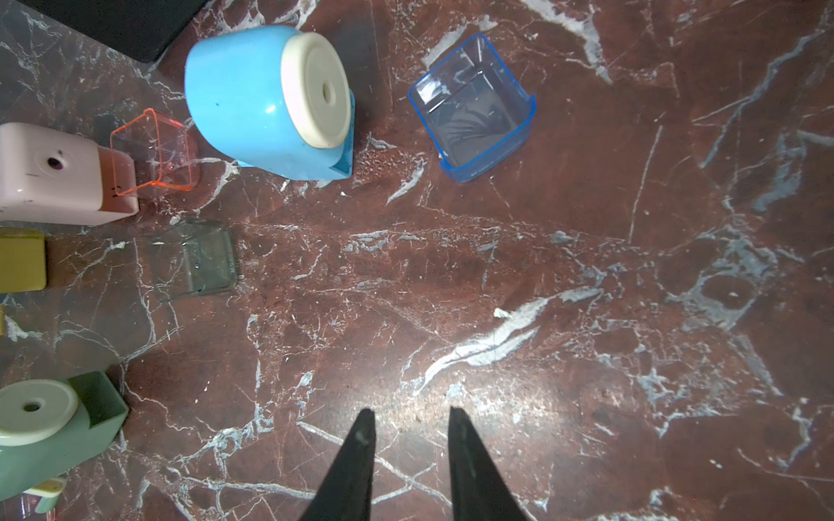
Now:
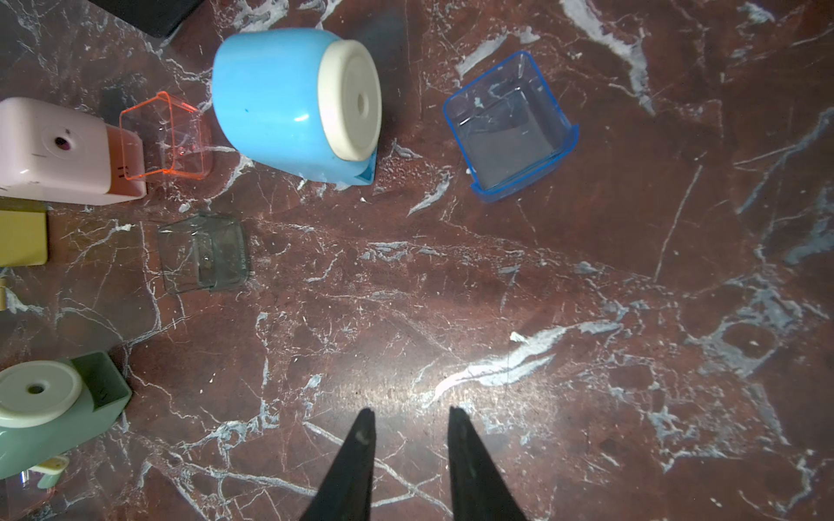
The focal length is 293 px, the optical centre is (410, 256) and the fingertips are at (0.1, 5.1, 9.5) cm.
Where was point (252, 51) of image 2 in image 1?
[219, 51]
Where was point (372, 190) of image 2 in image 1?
[351, 184]
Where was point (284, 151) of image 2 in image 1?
[257, 144]
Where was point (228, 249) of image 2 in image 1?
[217, 255]
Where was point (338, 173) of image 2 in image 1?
[311, 163]
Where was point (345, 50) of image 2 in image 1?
[306, 41]
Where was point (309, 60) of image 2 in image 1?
[272, 53]
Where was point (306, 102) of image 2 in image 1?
[272, 93]
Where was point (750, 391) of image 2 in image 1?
[735, 343]
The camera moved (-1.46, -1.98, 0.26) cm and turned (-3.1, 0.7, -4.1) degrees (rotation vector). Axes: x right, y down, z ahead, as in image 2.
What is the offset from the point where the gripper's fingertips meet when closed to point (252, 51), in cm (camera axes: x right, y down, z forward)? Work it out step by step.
In image 1: (219, 51)
Lens distortion: small
Without the rotation = (219, 51) rotated by (3.1, -0.7, 4.1) degrees = (222, 10)
Parallax in y = 10 - 51 = -41 px
Pixels from centre = 10 - 256 = -246 px
Depth = (focal length × move down - pixels from centre × move ahead) / parallax = (293 × (-1.98) - (-246) × 0.26) / (-41) = (-580.14 - (-63.96)) / (-41) = -516.18 / (-41) = 12.6 cm
Right of the camera ≈ -6.8 cm
Down from the camera ≈ -8.3 cm
Offset = (right, down, depth) - fingertips = (-6.8, -8.3, 12.6) - (0.1, 5.1, 9.5) = (-6.9, -13.4, 3.1) cm
Between the fingers? no
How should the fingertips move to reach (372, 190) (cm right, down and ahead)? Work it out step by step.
In image 1: (351, 184)
Lens distortion: small
Without the rotation = (351, 184) rotated by (3.1, -0.7, 4.1) degrees = (352, 162)
Parallax in y = 162 - 190 = -28 px
Pixels from centre = 162 - 256 = -94 px
Depth = (focal length × move down - pixels from centre × move ahead) / parallax = (293 × (-1.98) - (-94) × 0.26) / (-28) = (-580.14 - (-24.44)) / (-28) = -555.7 / (-28) = 19.8 cm
Right of the camera ≈ -2.5 cm
Down from the camera ≈ -4.2 cm
Offset = (right, down, depth) - fingertips = (-2.5, -4.2, 19.8) - (0.1, 5.1, 9.5) = (-2.6, -9.3, 10.3) cm
Between the fingers? no
